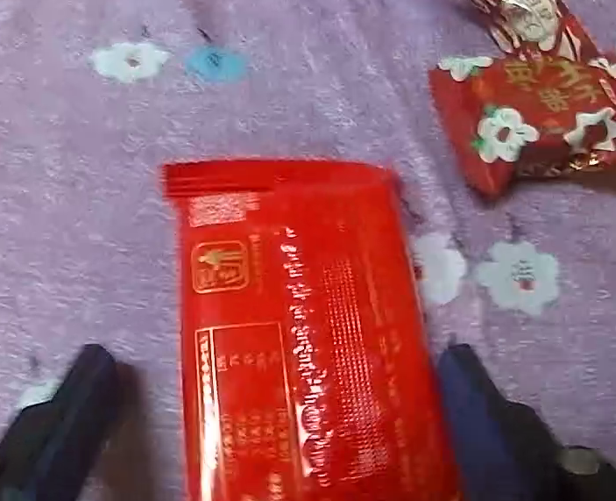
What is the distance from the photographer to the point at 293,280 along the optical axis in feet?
0.39

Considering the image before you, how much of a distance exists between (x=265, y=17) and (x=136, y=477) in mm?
154

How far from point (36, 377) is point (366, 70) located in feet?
0.44

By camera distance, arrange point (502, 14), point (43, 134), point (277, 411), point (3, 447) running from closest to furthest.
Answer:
point (3, 447)
point (277, 411)
point (43, 134)
point (502, 14)

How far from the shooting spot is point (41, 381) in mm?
117

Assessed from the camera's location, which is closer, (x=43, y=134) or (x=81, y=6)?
(x=43, y=134)

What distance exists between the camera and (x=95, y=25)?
17.9 centimetres

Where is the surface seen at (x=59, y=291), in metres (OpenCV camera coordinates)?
(-0.063, 0.011, 0.128)

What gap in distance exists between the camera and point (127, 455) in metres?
0.11

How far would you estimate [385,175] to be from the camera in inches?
5.47

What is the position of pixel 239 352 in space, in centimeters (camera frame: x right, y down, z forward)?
(-1.4, 2.1, 11.0)

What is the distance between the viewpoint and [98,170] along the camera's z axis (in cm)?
14.7

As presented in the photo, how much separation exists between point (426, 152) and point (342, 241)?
0.05 m

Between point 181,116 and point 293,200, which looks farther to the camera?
point 181,116

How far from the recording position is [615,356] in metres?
0.13

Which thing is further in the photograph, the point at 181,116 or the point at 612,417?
the point at 181,116

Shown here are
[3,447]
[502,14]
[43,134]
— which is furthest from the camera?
[502,14]

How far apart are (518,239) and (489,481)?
0.08m

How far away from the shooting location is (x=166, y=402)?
11.7 centimetres

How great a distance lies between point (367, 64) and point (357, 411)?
115 millimetres

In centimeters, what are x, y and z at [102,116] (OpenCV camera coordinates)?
(-6.4, -4.2, 15.7)

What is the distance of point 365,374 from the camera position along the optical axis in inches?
4.26

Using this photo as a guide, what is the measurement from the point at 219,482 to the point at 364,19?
158 millimetres
